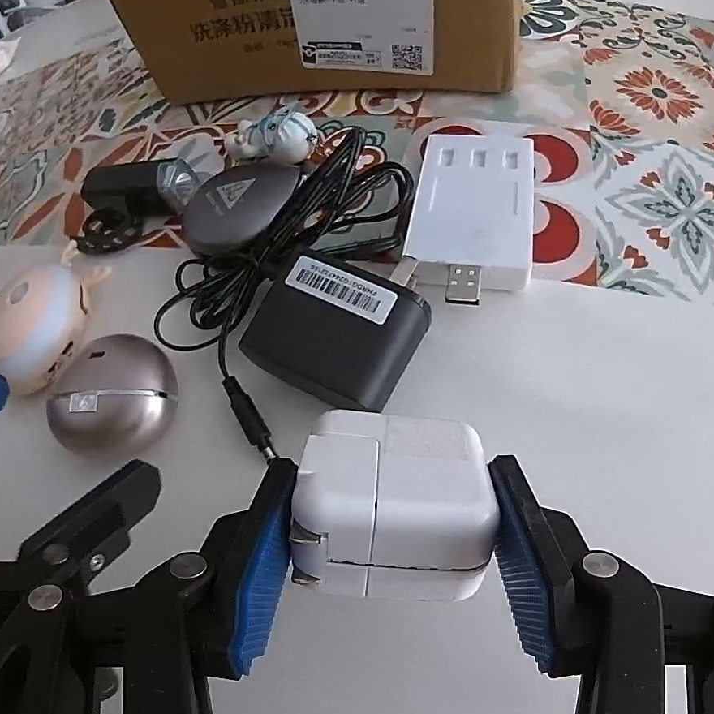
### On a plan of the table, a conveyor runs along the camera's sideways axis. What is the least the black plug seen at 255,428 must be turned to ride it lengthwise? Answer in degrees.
62 degrees

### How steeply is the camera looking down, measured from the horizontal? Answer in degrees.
61 degrees

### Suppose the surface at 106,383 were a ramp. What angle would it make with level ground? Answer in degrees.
6 degrees

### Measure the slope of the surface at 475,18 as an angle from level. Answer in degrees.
86 degrees

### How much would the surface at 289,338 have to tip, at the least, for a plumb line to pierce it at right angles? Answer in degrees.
11 degrees

